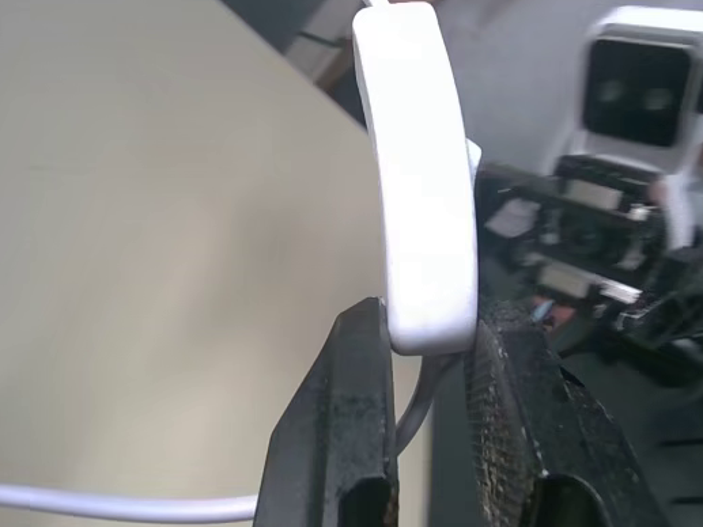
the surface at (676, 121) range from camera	7.3 in
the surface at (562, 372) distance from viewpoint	2.9 in
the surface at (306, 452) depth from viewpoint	2.5 in
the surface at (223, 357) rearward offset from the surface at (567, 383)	8.4 in
